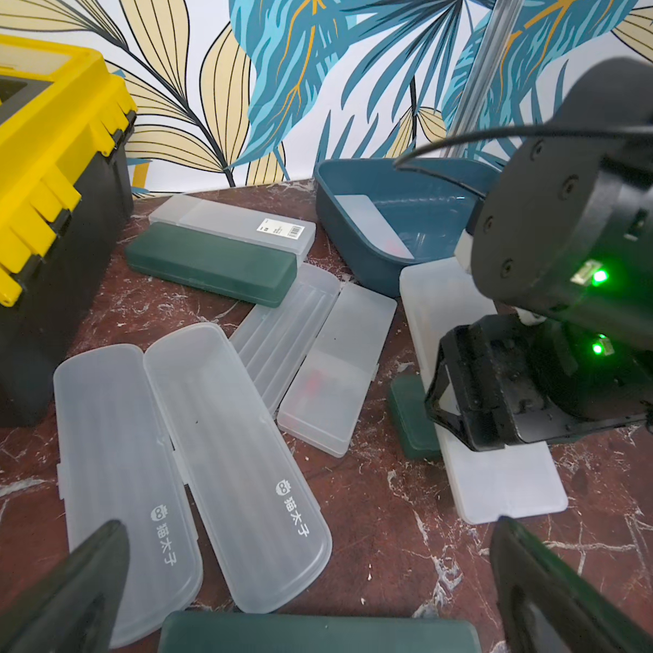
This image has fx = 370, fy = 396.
- Does the frosted white pencil case @ (505, 485) have to be pushed rightward to align with the gripper, assuming the gripper remains in place? Format: JSON
- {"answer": false}
- in the image, relative to the dark green case @ (318, 632), is the frosted white pencil case @ (505, 485) left or right? Format: JSON
- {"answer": "right"}
- In the camera image, is the dark green case @ (318, 632) up or down from the frosted white pencil case @ (505, 485)? Format: JSON
- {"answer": "down"}
